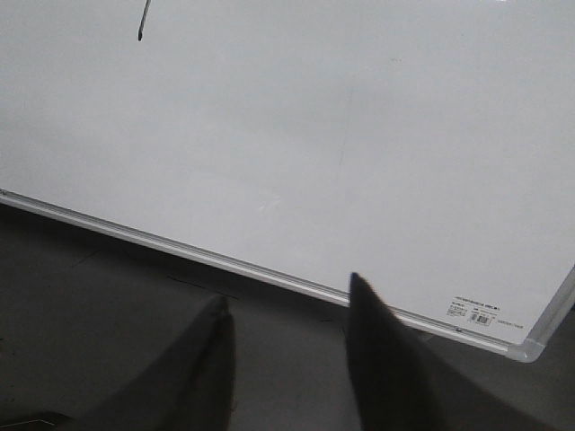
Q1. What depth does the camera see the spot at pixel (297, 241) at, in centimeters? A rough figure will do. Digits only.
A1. 47

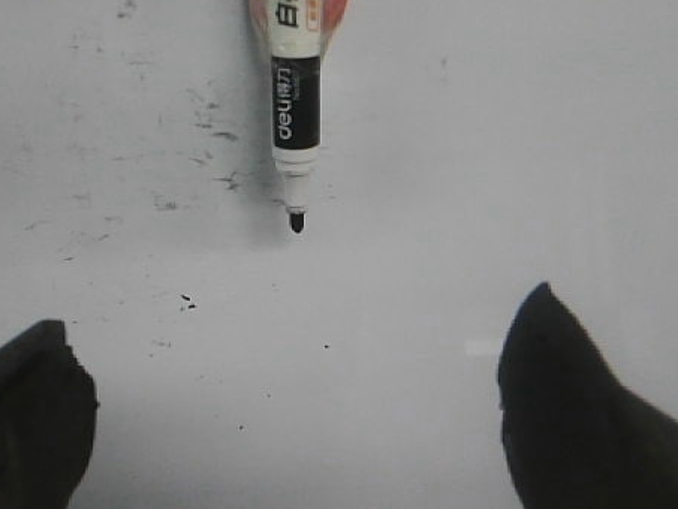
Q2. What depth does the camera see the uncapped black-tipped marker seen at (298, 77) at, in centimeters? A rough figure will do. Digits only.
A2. 21

